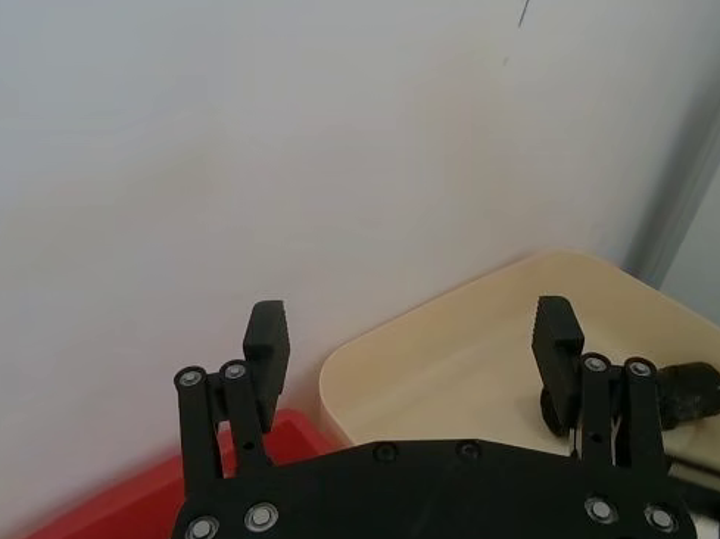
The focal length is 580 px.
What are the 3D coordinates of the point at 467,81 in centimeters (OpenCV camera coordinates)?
(7.7, -13.5, 41.1)

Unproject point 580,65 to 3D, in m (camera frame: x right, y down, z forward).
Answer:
(0.201, -0.186, 0.514)

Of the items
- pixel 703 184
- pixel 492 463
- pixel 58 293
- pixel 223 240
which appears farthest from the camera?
pixel 703 184

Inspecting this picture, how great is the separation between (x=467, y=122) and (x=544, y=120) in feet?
0.39

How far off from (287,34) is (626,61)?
42.9 centimetres

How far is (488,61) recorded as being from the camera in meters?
0.41

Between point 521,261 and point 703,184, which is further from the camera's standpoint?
point 703,184

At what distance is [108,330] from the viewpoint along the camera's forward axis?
0.30 metres

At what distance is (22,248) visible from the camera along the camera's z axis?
0.25m

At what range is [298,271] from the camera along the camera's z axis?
37.9 cm

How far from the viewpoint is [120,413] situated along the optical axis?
0.33 meters

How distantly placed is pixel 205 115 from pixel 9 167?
8.6cm

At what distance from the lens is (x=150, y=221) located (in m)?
0.28

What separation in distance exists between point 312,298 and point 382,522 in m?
0.30

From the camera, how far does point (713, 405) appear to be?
49.9 cm

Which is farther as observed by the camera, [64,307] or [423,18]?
[423,18]

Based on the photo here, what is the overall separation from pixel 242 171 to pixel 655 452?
0.24 meters

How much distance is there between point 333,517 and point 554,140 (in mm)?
511

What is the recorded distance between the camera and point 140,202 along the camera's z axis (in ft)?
0.91

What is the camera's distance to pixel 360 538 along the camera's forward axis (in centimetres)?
10.2

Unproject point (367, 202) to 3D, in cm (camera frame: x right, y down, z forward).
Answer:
(0.5, -4.6, 39.6)

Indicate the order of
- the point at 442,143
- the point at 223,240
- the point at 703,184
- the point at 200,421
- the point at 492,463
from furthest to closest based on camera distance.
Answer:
the point at 703,184
the point at 442,143
the point at 223,240
the point at 200,421
the point at 492,463

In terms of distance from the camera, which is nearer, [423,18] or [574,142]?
[423,18]
